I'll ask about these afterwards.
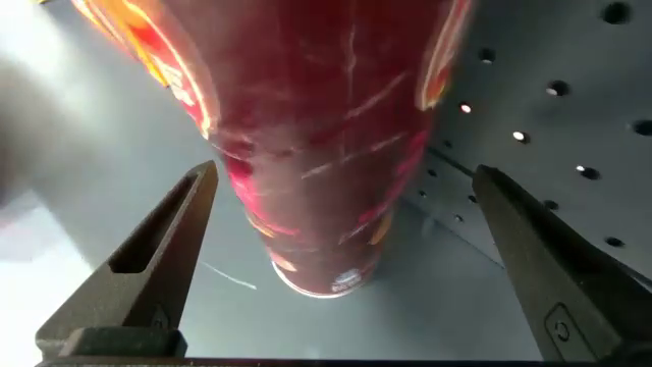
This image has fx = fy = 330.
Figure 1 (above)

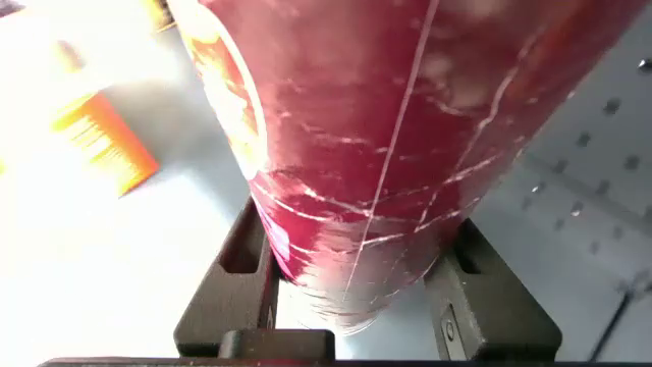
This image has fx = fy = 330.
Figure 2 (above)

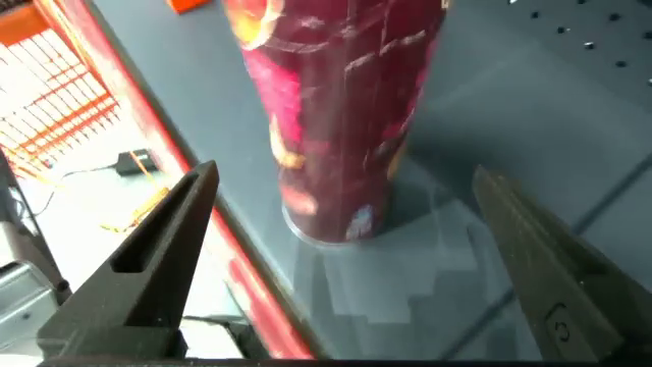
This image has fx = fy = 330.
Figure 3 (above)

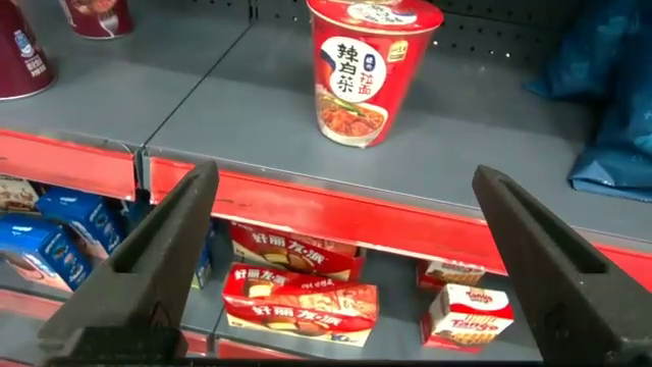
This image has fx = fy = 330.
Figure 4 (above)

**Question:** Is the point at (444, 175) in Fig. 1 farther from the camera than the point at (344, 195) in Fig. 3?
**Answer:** yes

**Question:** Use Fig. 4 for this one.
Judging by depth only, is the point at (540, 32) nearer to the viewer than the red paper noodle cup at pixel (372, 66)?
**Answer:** no

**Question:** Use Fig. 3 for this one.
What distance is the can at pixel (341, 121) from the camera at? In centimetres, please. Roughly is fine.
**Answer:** 10 cm

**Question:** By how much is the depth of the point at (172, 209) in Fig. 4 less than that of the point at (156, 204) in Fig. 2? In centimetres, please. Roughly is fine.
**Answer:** 23 cm

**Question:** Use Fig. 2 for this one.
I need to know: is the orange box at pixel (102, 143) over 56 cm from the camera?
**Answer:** no

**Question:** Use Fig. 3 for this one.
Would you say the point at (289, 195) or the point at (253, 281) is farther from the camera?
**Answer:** the point at (253, 281)

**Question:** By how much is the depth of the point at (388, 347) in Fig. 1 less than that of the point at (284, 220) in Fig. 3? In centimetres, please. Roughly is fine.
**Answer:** 4 cm

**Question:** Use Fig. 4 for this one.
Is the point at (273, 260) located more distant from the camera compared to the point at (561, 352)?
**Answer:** yes

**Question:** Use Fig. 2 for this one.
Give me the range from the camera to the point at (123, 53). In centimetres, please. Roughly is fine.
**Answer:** 45 cm

